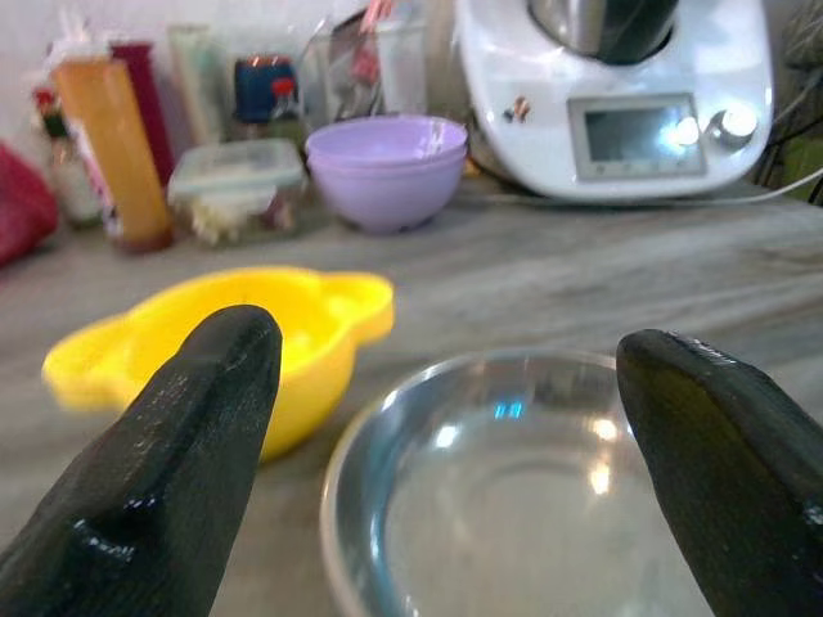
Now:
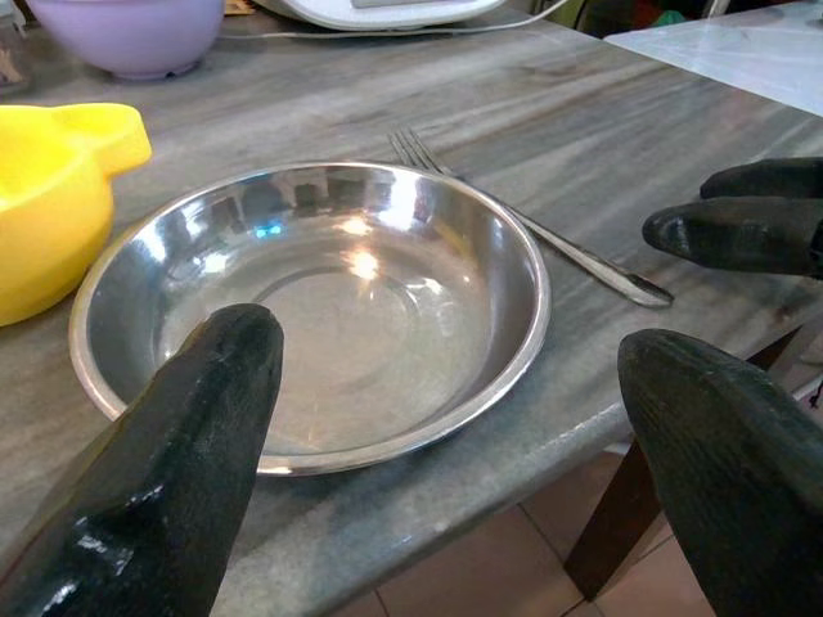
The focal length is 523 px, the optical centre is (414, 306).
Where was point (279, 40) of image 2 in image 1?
[501, 202]
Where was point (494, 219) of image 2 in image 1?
hidden
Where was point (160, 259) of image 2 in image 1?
[396, 428]
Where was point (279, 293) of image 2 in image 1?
[502, 484]
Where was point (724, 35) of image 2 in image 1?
out of view
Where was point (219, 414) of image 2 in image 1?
on the gripper
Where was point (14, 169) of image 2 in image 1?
[287, 317]
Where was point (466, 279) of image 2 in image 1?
hidden
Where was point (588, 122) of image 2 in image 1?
out of view
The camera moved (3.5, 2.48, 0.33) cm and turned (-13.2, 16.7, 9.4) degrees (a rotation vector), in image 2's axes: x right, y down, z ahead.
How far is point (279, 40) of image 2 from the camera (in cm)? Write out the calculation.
Same point in image 1: (501, 202)
Lens distortion: small
Without the rotation = (501, 202) rotated by (13.2, -16.7, -9.4) degrees = (318, 67)
Shift in x = 318 - 279 = 39 px
Pixels from centre = 318 - 414 = -96 px
Depth = (focal length * move right - pixels from centre * move ahead) / shift = (523 * 3.5 - (-96) * 0.33) / 39 = (1830.5 - (-31.68)) / 39 = 1862.18 / 39 = 47.7 cm
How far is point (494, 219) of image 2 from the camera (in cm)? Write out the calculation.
Same point in image 1: hidden, so can't triangulate
Estimated depth: about 21.3 cm
